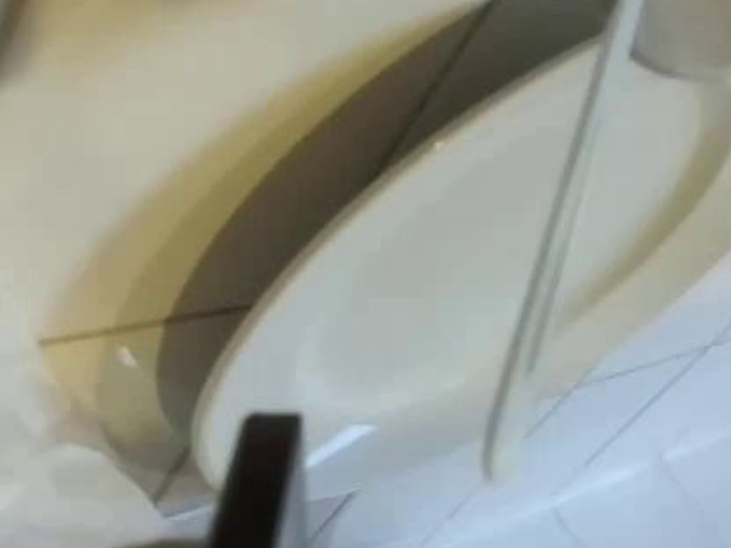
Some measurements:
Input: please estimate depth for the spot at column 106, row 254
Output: 0.280 m
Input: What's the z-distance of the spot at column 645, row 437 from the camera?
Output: 0.733 m
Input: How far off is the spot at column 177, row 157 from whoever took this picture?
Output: 0.265 m
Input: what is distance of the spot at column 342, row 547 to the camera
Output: 0.569 m
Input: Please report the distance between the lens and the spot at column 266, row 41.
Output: 0.250 m
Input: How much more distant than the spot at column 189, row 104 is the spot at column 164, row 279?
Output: 0.047 m
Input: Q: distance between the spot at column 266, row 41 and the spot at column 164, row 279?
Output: 0.074 m
